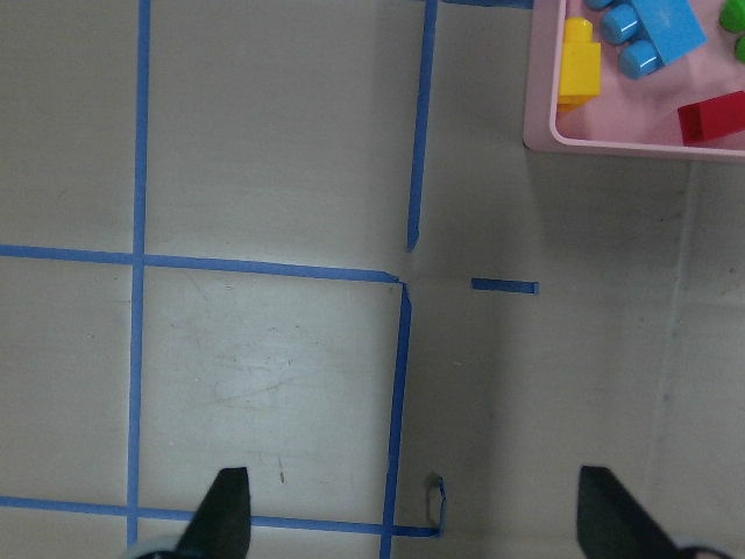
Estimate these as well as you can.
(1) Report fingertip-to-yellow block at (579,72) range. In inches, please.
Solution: 13.5 inches
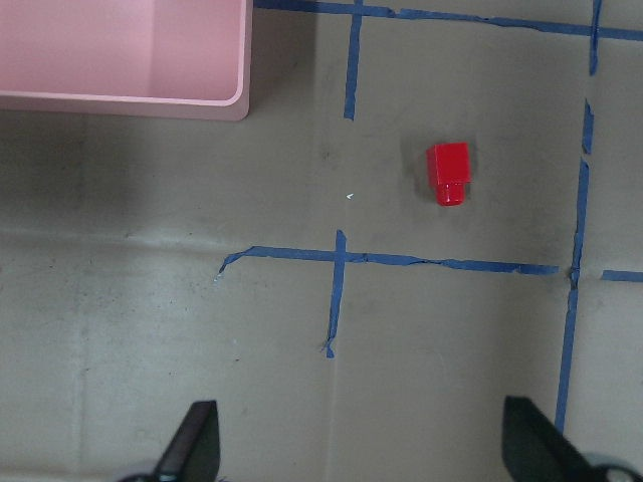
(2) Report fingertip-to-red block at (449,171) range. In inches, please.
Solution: 12.3 inches
